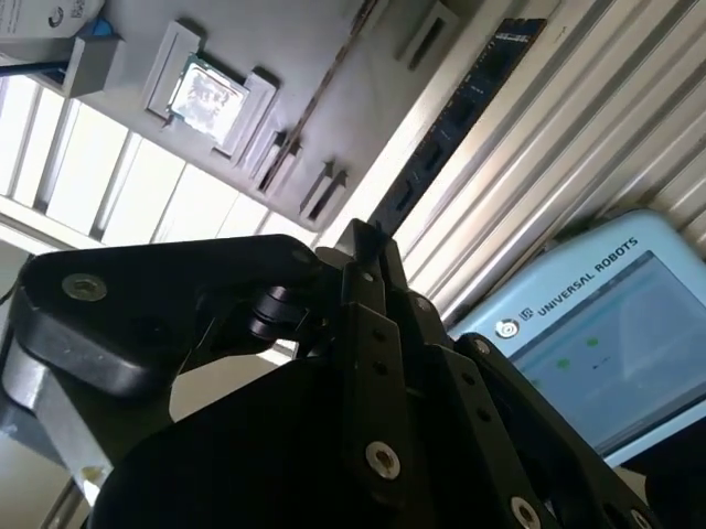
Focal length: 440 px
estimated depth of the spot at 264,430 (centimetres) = 6.9
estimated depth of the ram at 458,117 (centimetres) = 14.3
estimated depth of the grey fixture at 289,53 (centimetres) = 25.1
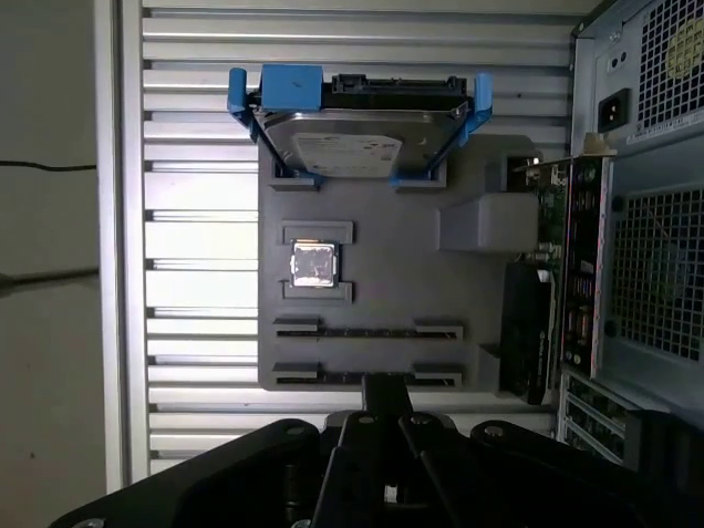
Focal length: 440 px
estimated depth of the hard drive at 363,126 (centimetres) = 21.1
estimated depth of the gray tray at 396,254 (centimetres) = 34.6
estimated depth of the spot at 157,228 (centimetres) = 35.2
